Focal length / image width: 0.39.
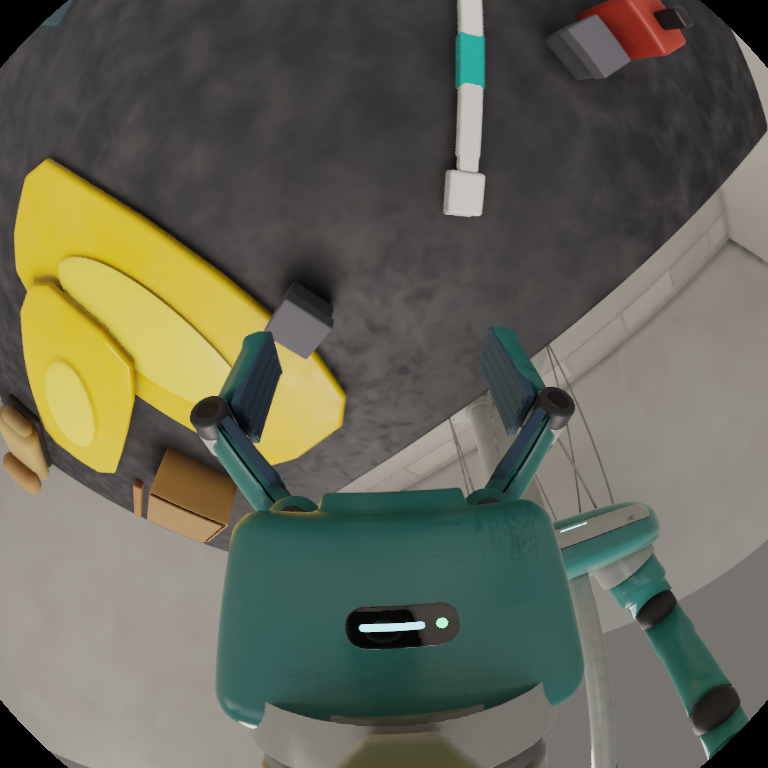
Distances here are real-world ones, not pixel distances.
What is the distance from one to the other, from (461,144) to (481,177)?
27mm

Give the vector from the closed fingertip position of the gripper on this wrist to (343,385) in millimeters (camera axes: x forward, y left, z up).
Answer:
(190, 43, -18)

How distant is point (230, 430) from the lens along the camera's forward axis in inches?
3.35

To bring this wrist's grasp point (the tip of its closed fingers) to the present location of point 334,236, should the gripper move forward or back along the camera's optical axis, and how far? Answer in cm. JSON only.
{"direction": "forward", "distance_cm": 8.2}

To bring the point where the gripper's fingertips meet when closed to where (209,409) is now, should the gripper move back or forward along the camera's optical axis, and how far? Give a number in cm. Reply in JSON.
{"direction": "back", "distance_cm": 4.6}

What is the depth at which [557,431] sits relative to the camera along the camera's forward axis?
0.094 m

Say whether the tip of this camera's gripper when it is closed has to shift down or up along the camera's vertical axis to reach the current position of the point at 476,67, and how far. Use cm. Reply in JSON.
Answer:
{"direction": "up", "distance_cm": 19.3}

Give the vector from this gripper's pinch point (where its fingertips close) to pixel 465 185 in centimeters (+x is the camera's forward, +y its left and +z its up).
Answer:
(3.4, -5.7, 12.0)

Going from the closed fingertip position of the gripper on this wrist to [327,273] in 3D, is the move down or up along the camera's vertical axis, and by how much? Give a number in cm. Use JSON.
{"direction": "up", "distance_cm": 7.7}

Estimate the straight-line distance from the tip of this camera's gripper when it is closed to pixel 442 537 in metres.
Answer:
0.097

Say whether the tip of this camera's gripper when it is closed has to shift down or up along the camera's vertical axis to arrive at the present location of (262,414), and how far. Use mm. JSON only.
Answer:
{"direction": "down", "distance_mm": 29}

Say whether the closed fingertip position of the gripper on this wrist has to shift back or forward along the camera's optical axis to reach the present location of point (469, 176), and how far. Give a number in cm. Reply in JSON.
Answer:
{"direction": "forward", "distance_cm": 3.0}

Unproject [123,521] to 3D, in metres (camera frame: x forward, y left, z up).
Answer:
(1.090, 1.446, -0.763)

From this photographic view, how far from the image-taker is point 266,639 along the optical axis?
0.035 meters

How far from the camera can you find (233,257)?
220 millimetres

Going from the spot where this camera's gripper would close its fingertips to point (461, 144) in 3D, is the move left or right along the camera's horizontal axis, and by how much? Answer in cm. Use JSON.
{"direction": "right", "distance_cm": 5.3}

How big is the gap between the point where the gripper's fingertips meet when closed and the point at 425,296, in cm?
14.1

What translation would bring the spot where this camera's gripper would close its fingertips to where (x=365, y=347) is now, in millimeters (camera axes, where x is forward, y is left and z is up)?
(157, 17, 19)

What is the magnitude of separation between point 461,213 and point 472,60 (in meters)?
0.120
